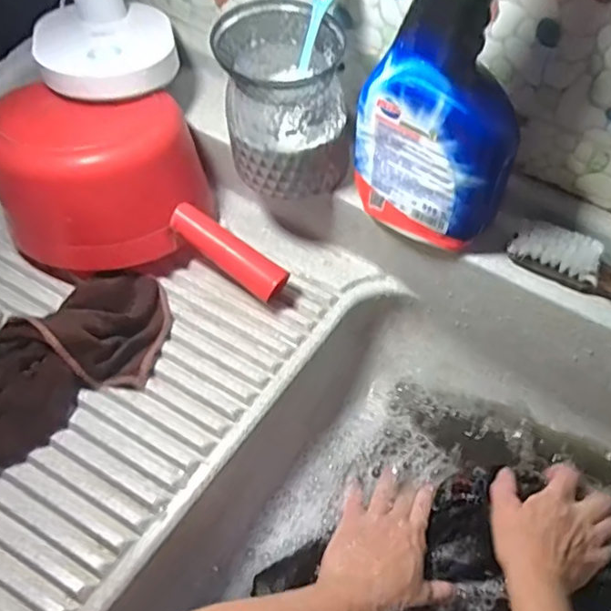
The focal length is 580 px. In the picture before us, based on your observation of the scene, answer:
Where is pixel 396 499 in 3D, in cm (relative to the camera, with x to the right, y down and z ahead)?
(8.9, 19.1, 54.9)

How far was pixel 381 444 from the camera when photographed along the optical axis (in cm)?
57.9

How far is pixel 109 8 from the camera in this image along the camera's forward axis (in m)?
0.606

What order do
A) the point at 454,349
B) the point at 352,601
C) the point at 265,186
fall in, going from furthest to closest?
the point at 454,349, the point at 265,186, the point at 352,601

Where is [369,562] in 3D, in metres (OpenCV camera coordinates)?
(0.055, 0.222, 0.480)

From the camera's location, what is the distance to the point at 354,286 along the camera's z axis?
57.7 centimetres

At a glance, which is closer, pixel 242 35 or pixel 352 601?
pixel 352 601

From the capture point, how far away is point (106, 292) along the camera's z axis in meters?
0.544

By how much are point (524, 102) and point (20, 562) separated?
50.2 cm

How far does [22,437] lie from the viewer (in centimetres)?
46.2

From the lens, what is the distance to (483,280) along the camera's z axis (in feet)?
1.655

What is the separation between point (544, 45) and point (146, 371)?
1.312 ft

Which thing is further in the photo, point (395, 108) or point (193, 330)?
point (193, 330)

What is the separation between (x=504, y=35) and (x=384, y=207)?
0.157 m

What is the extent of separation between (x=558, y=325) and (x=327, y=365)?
0.712 ft

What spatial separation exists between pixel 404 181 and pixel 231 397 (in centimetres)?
22.9

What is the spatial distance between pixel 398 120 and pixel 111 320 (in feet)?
0.917

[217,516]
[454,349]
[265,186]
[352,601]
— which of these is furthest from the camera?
[454,349]

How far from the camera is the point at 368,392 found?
23.96 inches

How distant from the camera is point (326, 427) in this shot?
587 mm

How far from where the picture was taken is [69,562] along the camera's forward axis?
417mm

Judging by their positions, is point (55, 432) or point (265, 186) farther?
point (265, 186)

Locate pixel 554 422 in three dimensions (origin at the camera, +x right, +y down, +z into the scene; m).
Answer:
(0.259, 0.121, 0.567)
